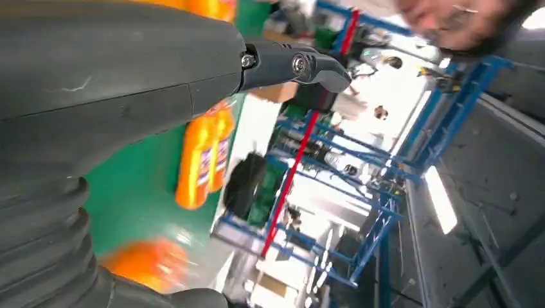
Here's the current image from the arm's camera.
distance camera to the spot at pixel (332, 40): 2.49 m
the spot at pixel (104, 208) camera distance: 0.51 m
dist the spot at pixel (332, 40) to the spot at pixel (104, 208): 2.43 m
